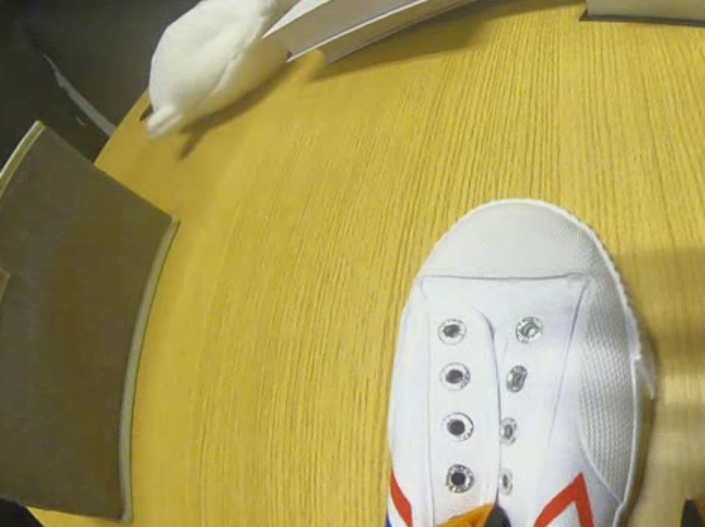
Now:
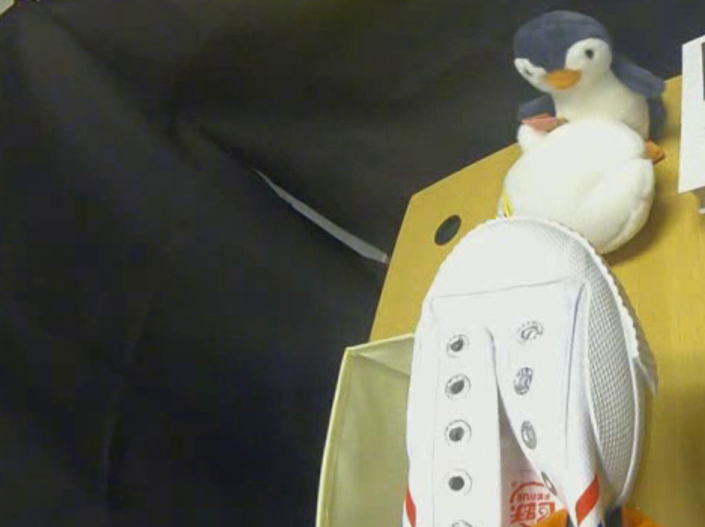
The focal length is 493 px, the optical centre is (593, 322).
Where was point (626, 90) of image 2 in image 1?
out of view
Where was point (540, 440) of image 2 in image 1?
moved
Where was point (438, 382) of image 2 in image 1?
moved
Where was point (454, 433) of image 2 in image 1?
moved
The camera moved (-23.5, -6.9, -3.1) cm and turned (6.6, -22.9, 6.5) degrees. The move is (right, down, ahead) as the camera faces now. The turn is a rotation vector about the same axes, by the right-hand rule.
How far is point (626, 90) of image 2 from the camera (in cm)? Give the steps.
Match in image 1: out of view, so can't triangulate
Depth by eye ≈ 47.5 cm
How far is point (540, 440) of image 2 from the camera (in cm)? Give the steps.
Match in image 1: it moved, so can't triangulate
Depth by eye ≈ 13.8 cm
